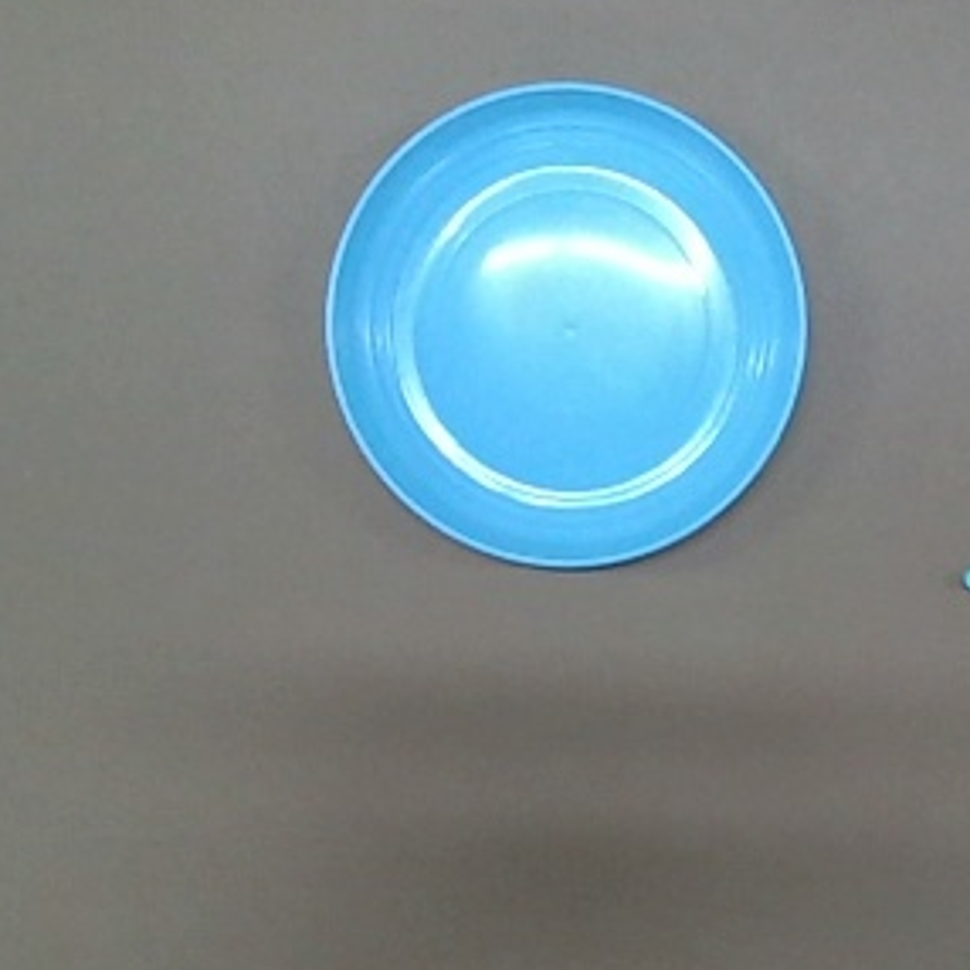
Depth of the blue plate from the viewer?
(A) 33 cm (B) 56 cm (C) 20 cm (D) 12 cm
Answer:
(B)
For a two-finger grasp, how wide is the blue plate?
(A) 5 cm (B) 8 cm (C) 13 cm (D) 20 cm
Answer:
(D)
